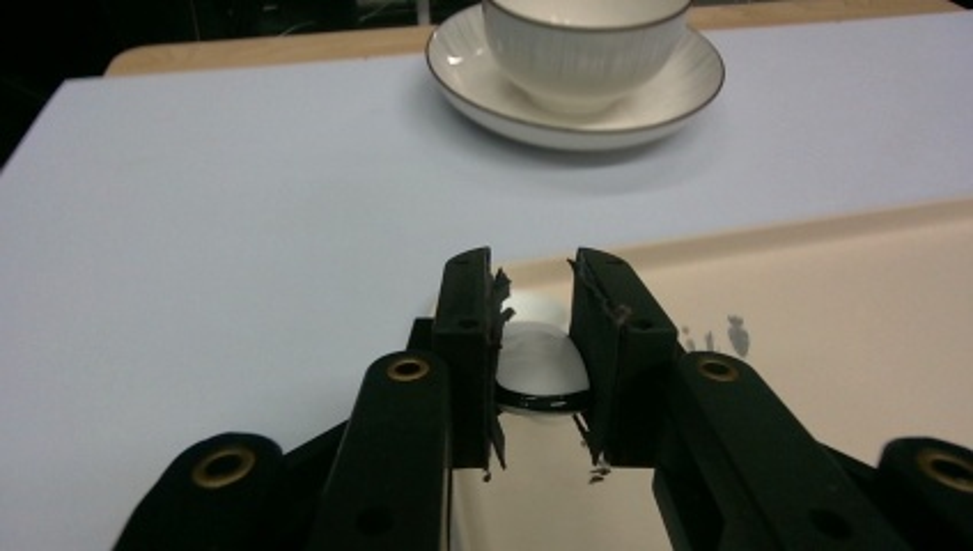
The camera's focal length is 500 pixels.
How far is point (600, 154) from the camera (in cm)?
28.8
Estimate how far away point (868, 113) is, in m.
0.32
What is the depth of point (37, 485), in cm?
16.3
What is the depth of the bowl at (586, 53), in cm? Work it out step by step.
Real span ≈ 9.5 cm
Edge pixels: (492, 51), (673, 51)
Span in the image = 673 - 492 = 181 px
Distance from the camera = focal length * real span / span in the image = 500 * 9.5 / 181 = 26.2 cm
